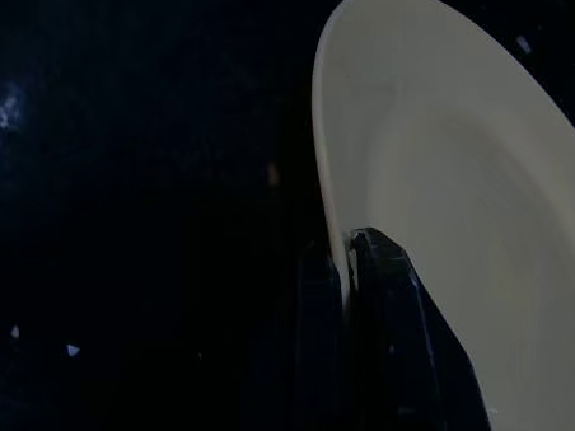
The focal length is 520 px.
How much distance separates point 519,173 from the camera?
21.0 cm

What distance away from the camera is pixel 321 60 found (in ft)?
0.383

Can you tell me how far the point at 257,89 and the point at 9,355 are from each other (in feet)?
0.333

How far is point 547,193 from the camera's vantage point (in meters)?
0.213

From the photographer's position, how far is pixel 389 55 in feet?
0.512

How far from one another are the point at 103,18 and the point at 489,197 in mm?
144

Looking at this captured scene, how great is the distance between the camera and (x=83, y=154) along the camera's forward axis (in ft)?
0.407

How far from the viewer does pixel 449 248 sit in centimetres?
16.1

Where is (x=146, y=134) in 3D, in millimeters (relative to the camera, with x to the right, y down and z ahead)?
(-37, -22, 136)

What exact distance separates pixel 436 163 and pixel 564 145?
7.8cm

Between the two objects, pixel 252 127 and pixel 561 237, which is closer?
pixel 252 127

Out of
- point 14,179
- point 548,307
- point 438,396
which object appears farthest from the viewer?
point 548,307

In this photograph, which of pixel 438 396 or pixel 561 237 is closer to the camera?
pixel 438 396

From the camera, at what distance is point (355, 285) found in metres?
0.090

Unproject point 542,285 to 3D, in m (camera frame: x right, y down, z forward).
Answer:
(0.096, 0.026, 0.193)

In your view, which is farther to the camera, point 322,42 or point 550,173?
point 550,173

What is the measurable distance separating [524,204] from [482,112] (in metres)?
0.041

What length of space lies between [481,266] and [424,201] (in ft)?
0.103

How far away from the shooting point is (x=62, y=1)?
13.6 cm

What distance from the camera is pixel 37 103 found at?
0.122 m

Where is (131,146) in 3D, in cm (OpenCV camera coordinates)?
(-3.9, -1.8, 13.2)

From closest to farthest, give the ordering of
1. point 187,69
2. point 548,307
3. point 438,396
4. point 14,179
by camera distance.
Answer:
point 438,396
point 14,179
point 187,69
point 548,307

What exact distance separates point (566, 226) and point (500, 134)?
49mm
